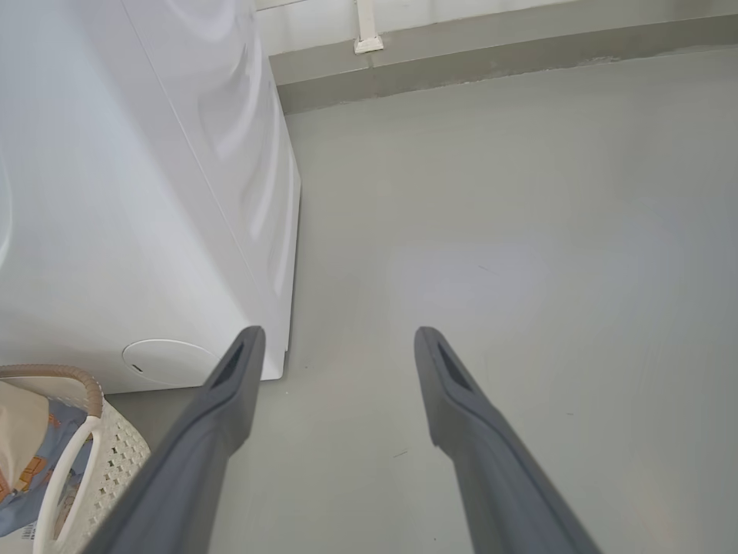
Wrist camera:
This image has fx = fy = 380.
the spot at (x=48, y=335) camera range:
32.4 centimetres
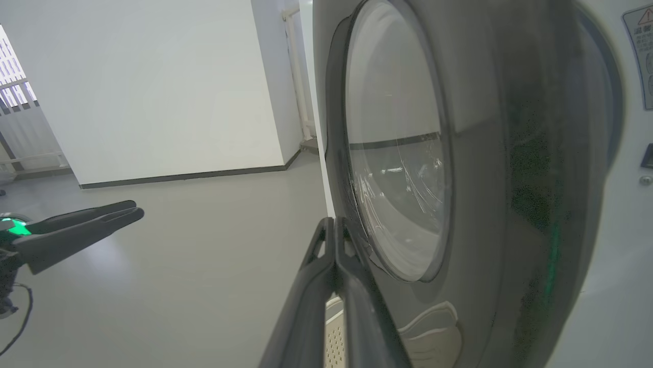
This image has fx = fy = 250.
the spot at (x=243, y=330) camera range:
59.8 centimetres
